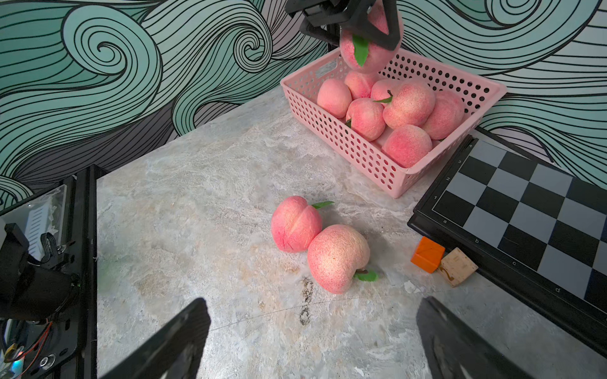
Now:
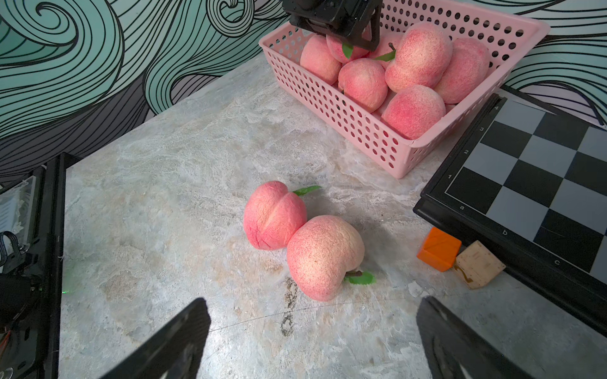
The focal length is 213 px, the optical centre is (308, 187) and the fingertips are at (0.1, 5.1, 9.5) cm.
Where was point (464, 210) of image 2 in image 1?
[447, 224]
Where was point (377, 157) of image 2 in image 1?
[378, 180]
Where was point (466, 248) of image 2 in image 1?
[449, 253]
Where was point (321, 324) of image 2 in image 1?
[333, 315]
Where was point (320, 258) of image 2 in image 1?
[337, 256]
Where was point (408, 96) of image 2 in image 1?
[404, 132]
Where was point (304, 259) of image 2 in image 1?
[325, 257]
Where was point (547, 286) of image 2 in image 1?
[508, 282]
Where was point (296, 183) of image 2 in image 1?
[310, 199]
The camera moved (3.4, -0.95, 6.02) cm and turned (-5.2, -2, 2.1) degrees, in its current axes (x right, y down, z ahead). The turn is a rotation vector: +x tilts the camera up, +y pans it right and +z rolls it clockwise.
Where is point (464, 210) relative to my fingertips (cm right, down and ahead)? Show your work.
Same point in image 1: (447, 224)
Lens distortion: small, but non-square pixels can throw off triangulation
Estimated depth: about 22.1 cm
Right of the camera = (x - centre x) * depth / focal length = (464 - 308) * 22.1 / 213 = 16.2 cm
Down from the camera = (y - centre y) * depth / focal length = (210 - 187) * 22.1 / 213 = 2.4 cm
From the fingertips = (right, down, depth) - fingertips = (16.2, 2.4, 22.1) - (0.1, 5.1, 9.5) = (16.1, -2.7, 12.6) cm
If I closed now, would that point be between the fingertips? no
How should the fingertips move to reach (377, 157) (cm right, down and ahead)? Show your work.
Same point in image 1: (378, 180)
Lens distortion: small
Without the rotation = (378, 180) rotated by (5.2, 2, -2.1) degrees = (386, 158)
Shift in x = 386 - 377 = 9 px, too small to triangulate
Estimated depth: about 29.8 cm
Right of the camera: about 9.6 cm
Down from the camera: about -3.9 cm
From the fingertips = (right, down, depth) - fingertips = (9.6, -3.9, 29.8) - (0.1, 5.1, 9.5) = (9.5, -9.0, 20.3) cm
If I closed now, would that point be between the fingertips? no
